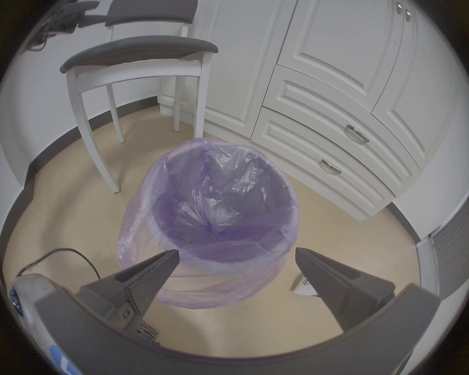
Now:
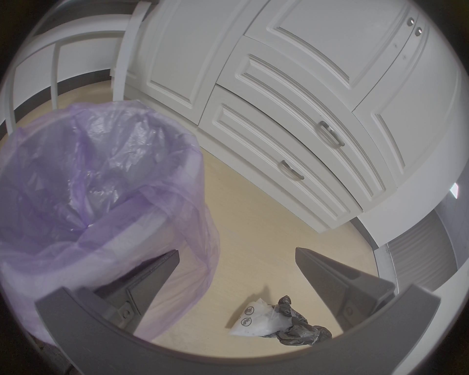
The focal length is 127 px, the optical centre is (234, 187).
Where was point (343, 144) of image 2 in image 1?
[368, 140]
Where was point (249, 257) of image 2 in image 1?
[303, 237]
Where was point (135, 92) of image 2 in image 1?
[189, 116]
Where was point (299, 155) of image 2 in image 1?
[335, 153]
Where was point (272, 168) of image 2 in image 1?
[314, 167]
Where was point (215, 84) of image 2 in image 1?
[261, 106]
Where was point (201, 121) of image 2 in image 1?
[253, 135]
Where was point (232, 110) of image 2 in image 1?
[278, 125]
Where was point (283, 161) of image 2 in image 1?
[322, 160]
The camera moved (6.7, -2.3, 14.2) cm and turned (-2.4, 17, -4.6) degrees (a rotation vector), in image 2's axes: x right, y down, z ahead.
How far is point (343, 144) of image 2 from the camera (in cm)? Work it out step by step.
Match in image 1: (368, 140)
Lens distortion: too large to triangulate
Depth ~ 31.5 cm
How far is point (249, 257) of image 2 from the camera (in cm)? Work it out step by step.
Match in image 1: (303, 237)
Lens distortion: too large to triangulate
Depth ~ 34.2 cm
